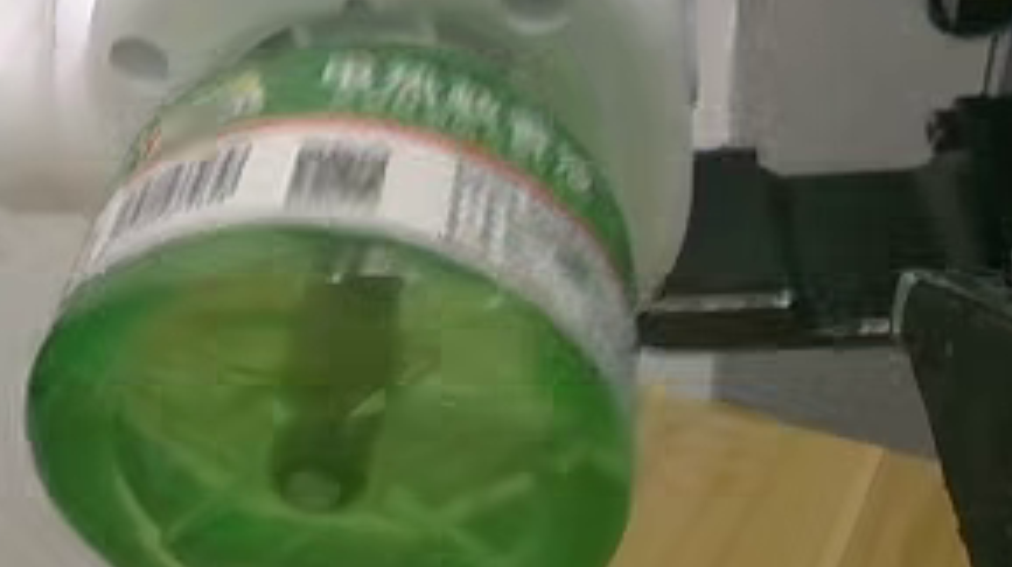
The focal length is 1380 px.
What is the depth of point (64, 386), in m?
0.095
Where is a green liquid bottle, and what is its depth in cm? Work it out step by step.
Pixel: (334, 390)
Endpoints: (40, 350), (632, 350)
Apparent span = 632 − 40 = 592 px
Physical span ≈ 4.0 cm
Depth = focal length × physical span / apparent span = 1380 × 4.0 / 592 = 9.3 cm
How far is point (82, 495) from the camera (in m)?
0.100
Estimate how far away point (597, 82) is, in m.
0.109
